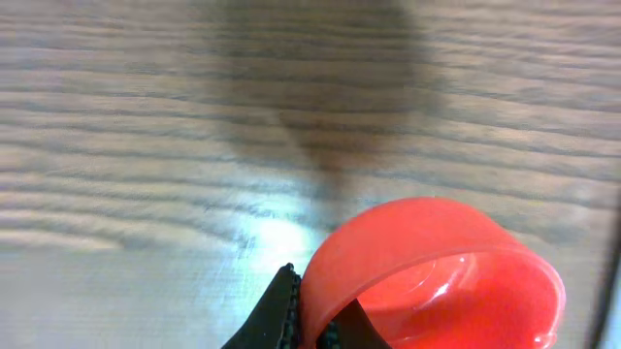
Which is nearer to the camera, would you say: point (x=493, y=33) or point (x=234, y=270)?

point (x=493, y=33)

In this picture, how far from the camera is point (x=415, y=150)? Measure in centimeters.

15.3

I need the actual distance from point (x=140, y=86) to point (x=493, y=33), not the on-screen one. Measure in centimeters.

16.3

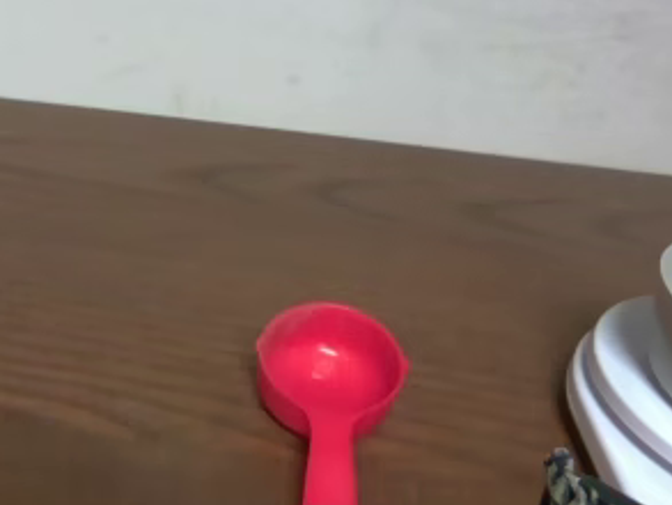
Which is nearer to the camera, would you say: point (x=641, y=267) or point (x=498, y=67)?

point (x=641, y=267)

In this picture, how far from the camera is point (x=608, y=393)? Measure in centimeters.

34.8

I need the actual distance from point (x=608, y=393) to point (x=251, y=10), not the on-screen one. Measure in centimeters.

36.8

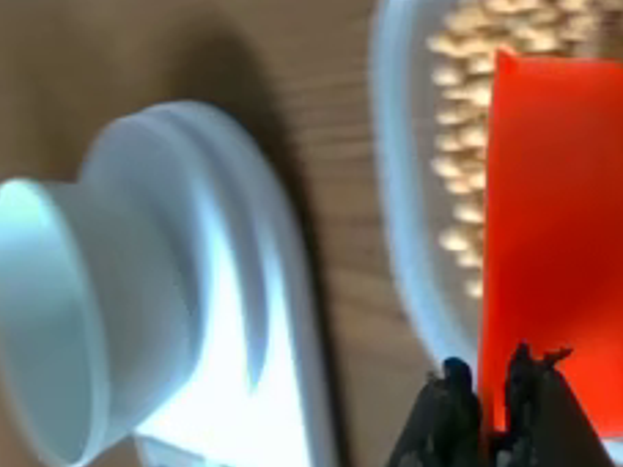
Which is nearer to the camera, would you say: point (x=421, y=67) or point (x=187, y=369)?

point (x=421, y=67)

In this picture, how far from the camera is point (x=168, y=42)? Measure in centimeters.

44.0

I need the actual distance from point (x=187, y=369) to point (x=48, y=457), not the on-screen one. Measure in centimeters.

7.5

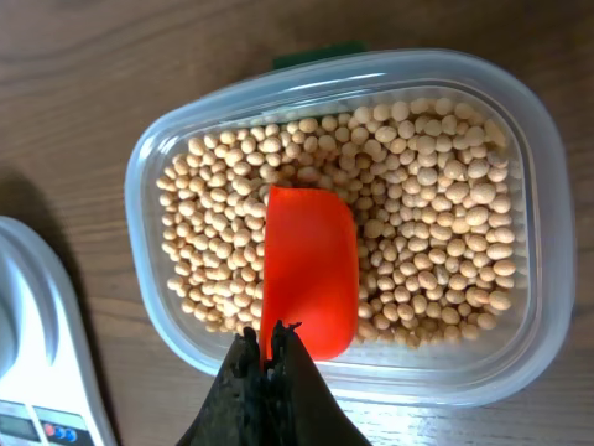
Which is nearer to the camera, would you say: point (x=291, y=305) or point (x=265, y=136)?

point (x=291, y=305)

In this picture, how far from the camera is point (x=516, y=301)? Measure in centimeters.

14.1

I need the actual distance from point (x=558, y=236) to point (x=332, y=150), not the on-screen one. Measure in centimeters.

8.1

